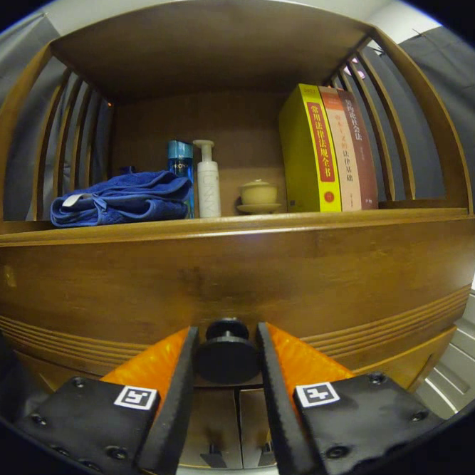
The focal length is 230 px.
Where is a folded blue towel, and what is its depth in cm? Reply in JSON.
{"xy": [122, 199], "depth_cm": 23.8}
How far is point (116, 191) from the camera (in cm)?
25.7
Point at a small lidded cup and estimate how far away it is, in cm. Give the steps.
Location: (258, 194)
Edges: (238, 197), (278, 197)
Size in pixels = 278 - 238 = 40 px
Real size ~ 7.6 cm
Depth = focal length * real size / size in pixels = 230 * 7.6 / 40 = 43.7 cm
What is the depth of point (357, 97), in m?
0.329
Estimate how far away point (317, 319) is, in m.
0.156
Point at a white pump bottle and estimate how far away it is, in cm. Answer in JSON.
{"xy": [208, 182], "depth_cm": 46.1}
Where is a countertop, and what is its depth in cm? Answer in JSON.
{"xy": [229, 223], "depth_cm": 15.5}
